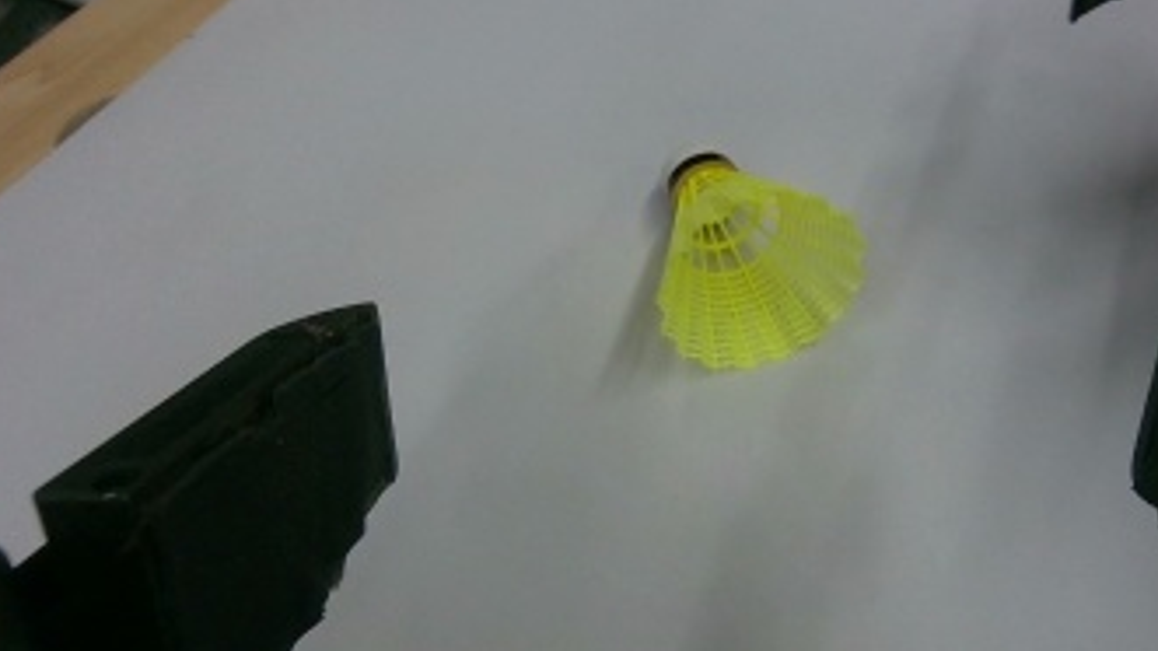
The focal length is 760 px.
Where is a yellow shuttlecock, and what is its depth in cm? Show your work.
Location: (778, 302)
Opposite edges: (753, 366), (770, 185)
Size in the image = sqrt((770 - 753)^2 + (366 - 185)^2) = 182 px
Actual size: about 5.9 cm
Depth = focal length * actual size / size in the image = 760 * 5.9 / 182 = 24.6 cm
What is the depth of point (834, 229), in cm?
22.8
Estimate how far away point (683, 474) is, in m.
0.228
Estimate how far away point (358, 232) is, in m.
0.280
